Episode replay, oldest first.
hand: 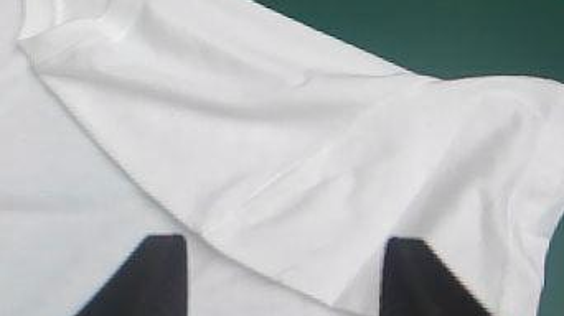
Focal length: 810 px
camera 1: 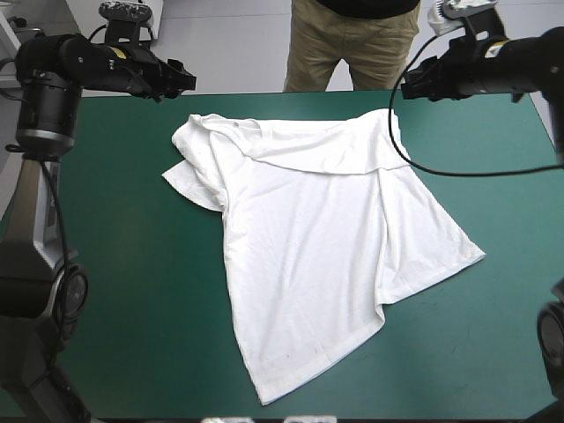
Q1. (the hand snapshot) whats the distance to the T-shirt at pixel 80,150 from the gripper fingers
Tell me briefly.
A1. I estimate 41.8 centimeters.

